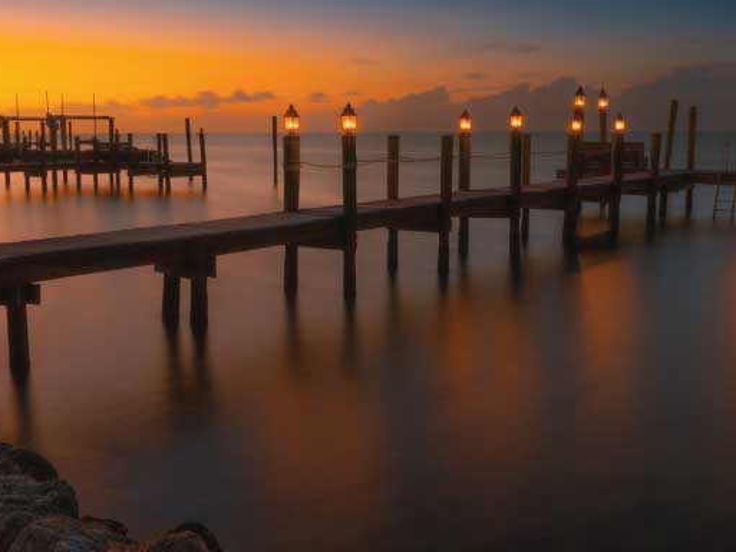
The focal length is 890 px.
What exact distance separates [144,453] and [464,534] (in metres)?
2.76

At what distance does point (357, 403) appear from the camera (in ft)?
28.8

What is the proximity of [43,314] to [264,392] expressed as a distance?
4601mm

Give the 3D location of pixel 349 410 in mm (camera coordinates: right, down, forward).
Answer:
(-182, 1289, 8580)

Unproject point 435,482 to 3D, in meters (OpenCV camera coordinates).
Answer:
(0.50, 1.56, 6.81)

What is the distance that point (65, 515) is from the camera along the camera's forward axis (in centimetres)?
409

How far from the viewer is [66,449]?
7.22m

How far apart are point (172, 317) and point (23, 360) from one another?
2432 mm

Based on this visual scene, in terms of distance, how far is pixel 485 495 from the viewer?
660cm

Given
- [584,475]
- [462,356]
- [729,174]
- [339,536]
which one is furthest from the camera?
[729,174]

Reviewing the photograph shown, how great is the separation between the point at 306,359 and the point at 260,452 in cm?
284

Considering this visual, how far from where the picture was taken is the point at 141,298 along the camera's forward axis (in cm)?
1298

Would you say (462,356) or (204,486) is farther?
(462,356)

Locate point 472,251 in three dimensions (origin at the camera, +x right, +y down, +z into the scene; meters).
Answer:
(2.14, -0.50, 18.50)

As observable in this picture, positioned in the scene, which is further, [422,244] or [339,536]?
[422,244]

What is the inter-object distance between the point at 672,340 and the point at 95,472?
301 inches

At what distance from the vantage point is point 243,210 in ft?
96.2

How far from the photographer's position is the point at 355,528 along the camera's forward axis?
5.97 meters

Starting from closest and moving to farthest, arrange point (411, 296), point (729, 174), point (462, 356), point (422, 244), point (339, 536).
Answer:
point (339, 536) → point (462, 356) → point (411, 296) → point (422, 244) → point (729, 174)

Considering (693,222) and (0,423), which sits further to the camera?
(693,222)

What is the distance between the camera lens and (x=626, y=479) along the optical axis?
22.7ft

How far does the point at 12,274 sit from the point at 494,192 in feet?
32.3

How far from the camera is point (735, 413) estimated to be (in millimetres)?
8727
